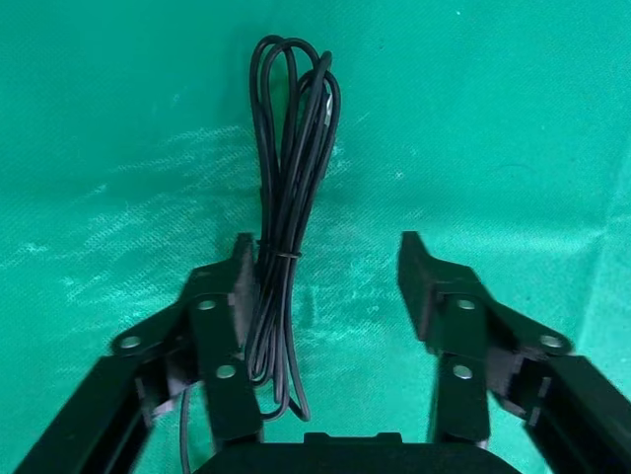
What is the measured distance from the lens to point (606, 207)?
0.655 feet

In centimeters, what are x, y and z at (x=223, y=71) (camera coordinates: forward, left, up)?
(14.3, 3.1, 5.5)

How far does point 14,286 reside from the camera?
0.141 metres

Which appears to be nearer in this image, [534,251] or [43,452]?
[43,452]

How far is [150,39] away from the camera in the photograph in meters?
0.135

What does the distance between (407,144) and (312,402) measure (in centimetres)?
11.2

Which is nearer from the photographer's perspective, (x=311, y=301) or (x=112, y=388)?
(x=112, y=388)

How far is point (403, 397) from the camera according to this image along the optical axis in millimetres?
193

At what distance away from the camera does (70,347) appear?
150mm

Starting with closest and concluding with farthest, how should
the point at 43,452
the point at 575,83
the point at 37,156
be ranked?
1. the point at 43,452
2. the point at 37,156
3. the point at 575,83

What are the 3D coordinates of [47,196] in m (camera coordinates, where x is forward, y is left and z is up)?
(0.137, 0.088, 0.013)

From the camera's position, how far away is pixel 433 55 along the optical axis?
16.1cm

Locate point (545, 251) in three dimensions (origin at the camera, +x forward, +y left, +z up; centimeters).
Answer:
(19.6, -10.3, -0.6)

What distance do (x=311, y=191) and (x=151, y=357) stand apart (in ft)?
0.259

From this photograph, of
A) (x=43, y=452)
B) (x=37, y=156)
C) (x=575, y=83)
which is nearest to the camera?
(x=43, y=452)

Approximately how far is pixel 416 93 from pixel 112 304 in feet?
0.444

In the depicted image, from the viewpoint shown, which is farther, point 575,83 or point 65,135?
point 575,83

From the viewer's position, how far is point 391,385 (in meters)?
0.190

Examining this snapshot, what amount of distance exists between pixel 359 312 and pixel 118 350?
0.102 metres

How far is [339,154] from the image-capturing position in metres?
0.160

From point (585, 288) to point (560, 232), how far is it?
0.034 m

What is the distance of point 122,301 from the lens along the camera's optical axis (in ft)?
0.496

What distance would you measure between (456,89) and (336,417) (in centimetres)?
14.3
